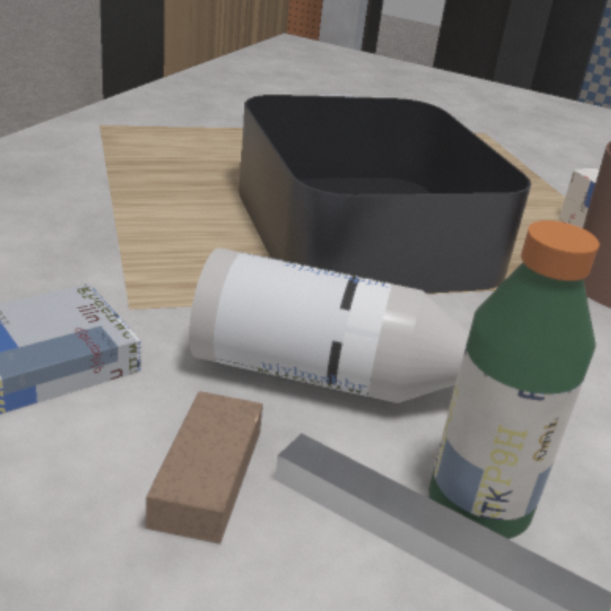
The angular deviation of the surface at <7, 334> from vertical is 90°.
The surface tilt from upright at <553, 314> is 26°.
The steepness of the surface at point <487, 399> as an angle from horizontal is 90°.
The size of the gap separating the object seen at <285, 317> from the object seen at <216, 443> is 34 mm.
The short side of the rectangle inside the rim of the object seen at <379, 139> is 185 mm.
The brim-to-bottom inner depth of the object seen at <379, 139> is 79 mm.
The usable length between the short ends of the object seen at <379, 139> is 211 mm.
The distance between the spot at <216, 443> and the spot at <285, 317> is 85 mm.
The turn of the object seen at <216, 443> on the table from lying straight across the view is 80°.
